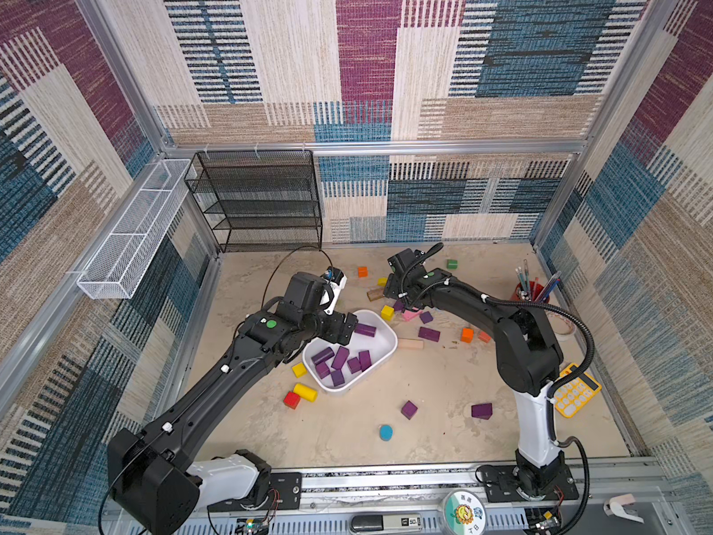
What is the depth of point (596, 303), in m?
0.976
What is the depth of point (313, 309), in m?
0.604
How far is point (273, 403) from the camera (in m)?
0.878
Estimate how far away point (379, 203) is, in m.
1.145
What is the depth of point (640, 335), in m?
0.818
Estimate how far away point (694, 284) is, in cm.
67.8
